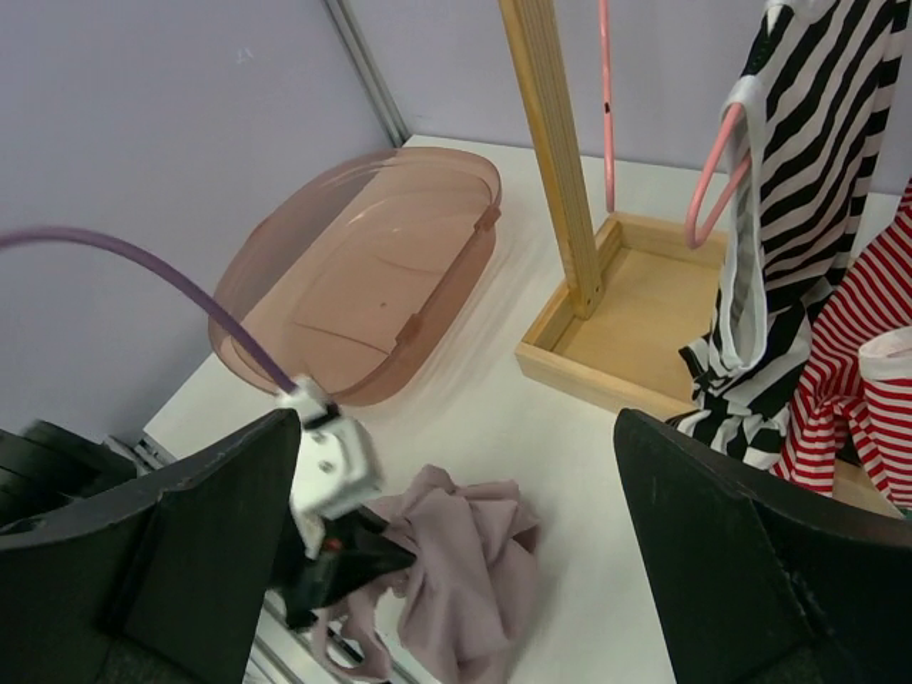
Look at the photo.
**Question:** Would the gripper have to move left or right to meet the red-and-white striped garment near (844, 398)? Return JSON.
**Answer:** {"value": "right"}

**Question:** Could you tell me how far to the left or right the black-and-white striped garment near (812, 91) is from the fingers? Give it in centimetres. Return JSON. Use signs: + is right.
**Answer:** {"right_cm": 18.5}

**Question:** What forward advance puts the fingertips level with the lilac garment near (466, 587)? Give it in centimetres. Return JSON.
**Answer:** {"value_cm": 4.3}

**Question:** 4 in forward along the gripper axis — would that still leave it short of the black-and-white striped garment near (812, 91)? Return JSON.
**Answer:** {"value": true}

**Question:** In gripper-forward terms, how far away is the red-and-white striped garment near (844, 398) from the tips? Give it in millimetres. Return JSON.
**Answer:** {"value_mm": 156}

